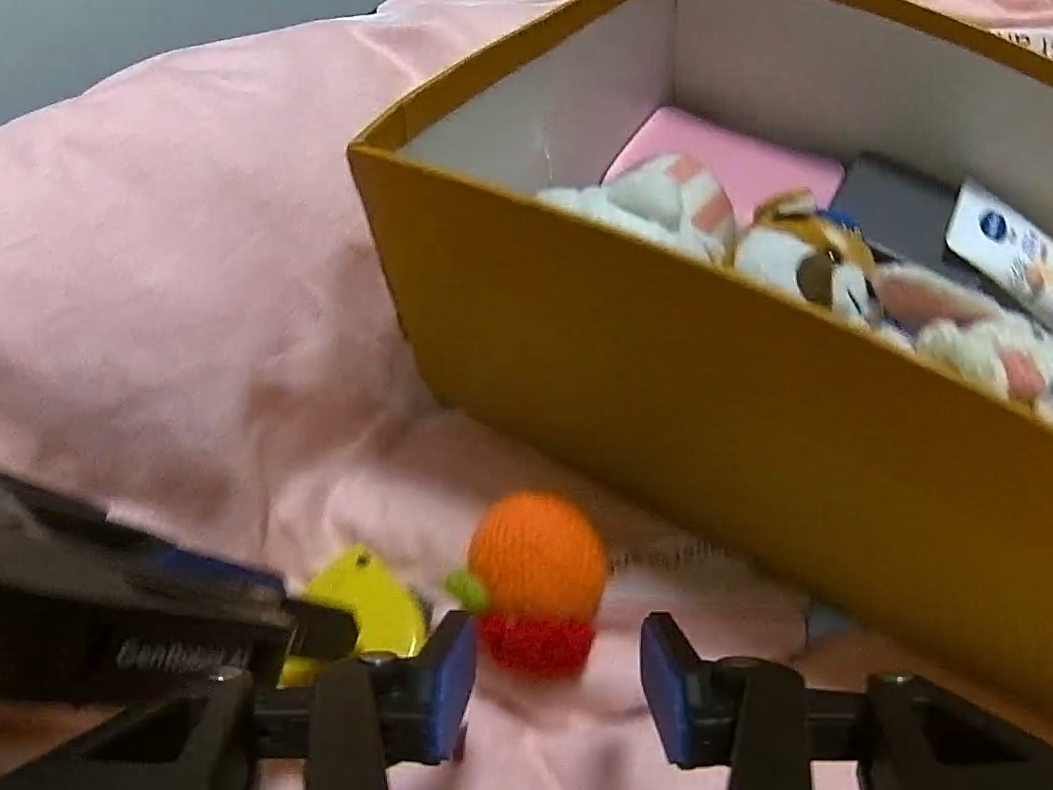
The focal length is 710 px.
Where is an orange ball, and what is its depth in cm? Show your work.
Position in the image: (537, 562)
Edges: (469, 549), (606, 562)
Apparent span = sqrt((606 - 469)^2 + (562 - 549)^2) = 138 px
Real span: about 4.0 cm
Depth = focal length * real span / apparent span = 710 * 4.0 / 138 = 20.6 cm
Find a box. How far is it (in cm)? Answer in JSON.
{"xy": [1029, 558], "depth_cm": 14.4}
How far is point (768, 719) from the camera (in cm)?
8.0
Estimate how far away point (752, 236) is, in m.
0.231
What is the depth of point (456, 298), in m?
0.210
